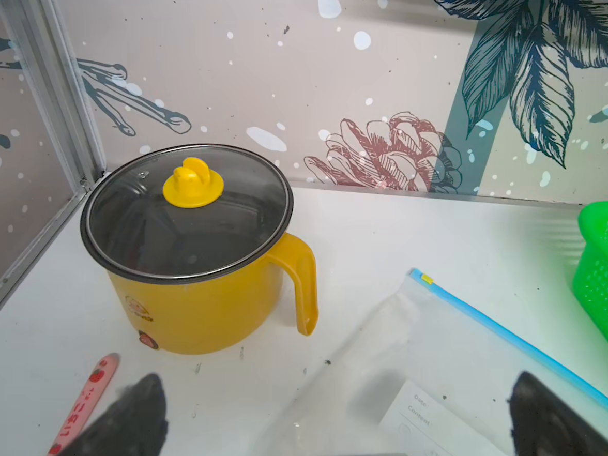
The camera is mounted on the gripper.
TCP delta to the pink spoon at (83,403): 20.3 cm left / 18.2 cm down / 11.6 cm forward
